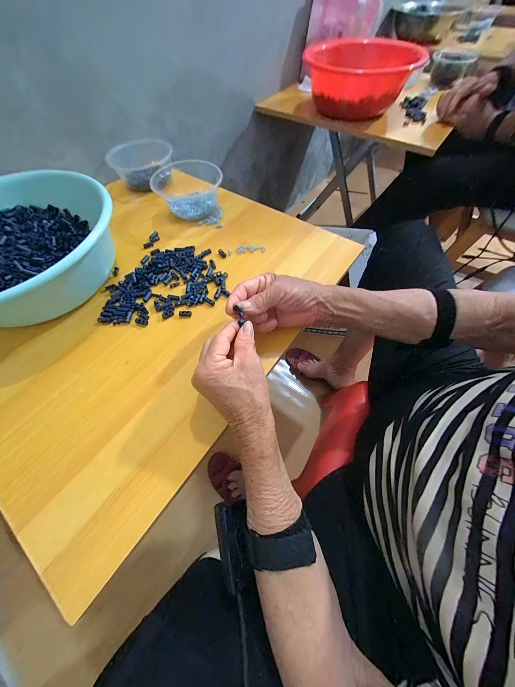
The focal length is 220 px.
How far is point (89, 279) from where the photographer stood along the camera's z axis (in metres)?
0.370

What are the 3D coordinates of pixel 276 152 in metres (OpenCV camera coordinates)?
(0.089, -0.883, 1.027)

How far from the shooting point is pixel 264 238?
0.431 metres

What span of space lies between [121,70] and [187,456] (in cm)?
75.0

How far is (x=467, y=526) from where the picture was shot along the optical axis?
0.530ft

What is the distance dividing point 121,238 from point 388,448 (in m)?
0.572

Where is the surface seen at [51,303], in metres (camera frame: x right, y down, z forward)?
(-0.313, -0.061, 0.338)

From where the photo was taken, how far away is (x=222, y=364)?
8.81 inches

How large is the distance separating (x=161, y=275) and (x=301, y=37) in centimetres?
112.4

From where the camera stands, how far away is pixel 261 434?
21.4 centimetres

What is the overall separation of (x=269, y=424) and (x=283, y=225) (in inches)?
15.26

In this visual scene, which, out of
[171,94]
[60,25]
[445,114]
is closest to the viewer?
[60,25]

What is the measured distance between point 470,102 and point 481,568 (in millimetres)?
1000

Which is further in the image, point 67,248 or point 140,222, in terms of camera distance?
point 140,222

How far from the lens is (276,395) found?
2.545 ft

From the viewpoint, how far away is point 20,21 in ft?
1.147

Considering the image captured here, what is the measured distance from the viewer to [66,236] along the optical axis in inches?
15.79

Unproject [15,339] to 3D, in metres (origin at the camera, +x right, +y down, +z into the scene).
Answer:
(-0.365, -0.006, 0.335)

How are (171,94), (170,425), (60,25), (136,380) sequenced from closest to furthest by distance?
1. (170,425)
2. (136,380)
3. (60,25)
4. (171,94)

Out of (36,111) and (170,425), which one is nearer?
(170,425)

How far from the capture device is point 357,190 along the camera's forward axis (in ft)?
4.339

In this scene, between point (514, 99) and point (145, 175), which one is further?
point (514, 99)

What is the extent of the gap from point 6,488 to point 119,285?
0.953 ft
